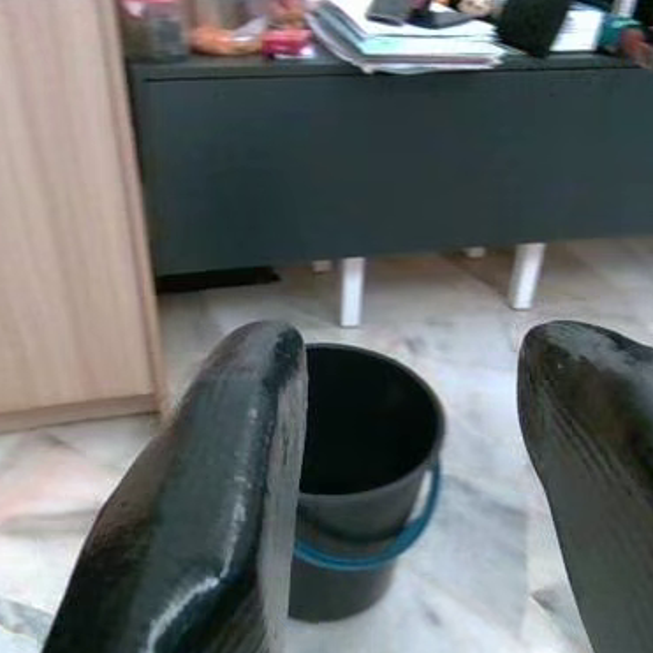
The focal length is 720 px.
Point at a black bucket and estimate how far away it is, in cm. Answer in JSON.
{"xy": [363, 520], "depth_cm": 76.6}
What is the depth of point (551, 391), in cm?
8.6
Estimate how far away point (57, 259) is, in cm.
96.5
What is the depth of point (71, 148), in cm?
88.6
